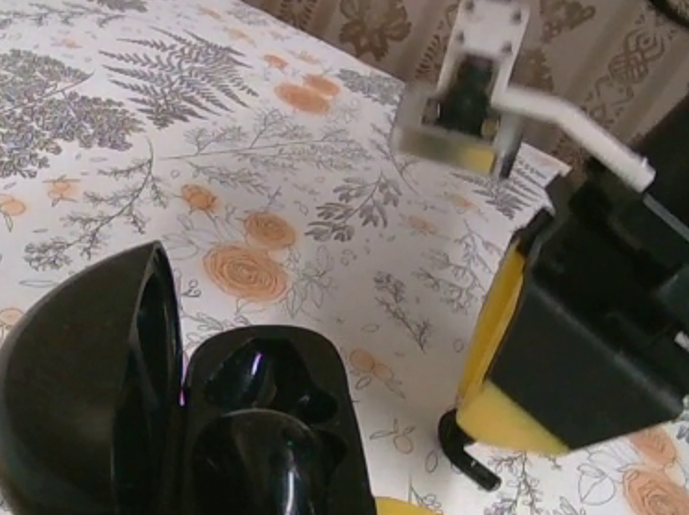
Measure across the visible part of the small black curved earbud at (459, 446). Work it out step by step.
Real span ~ 3.2 cm
Edges: (440, 417), (487, 490)
Span in pixels = sqrt((487 - 440)**2 + (490 - 417)**2) = 87 px
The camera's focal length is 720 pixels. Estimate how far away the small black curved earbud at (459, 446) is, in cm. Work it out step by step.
Distance = focal length * real span / span in pixels = 720 * 3.2 / 87 = 26.5 cm
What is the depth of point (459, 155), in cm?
22.4
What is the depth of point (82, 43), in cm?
45.1
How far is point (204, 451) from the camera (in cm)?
7.0
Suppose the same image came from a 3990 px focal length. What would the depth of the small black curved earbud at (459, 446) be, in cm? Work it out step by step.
Distance = focal length * real span / span in pixels = 3990 * 3.2 / 87 = 146.8 cm
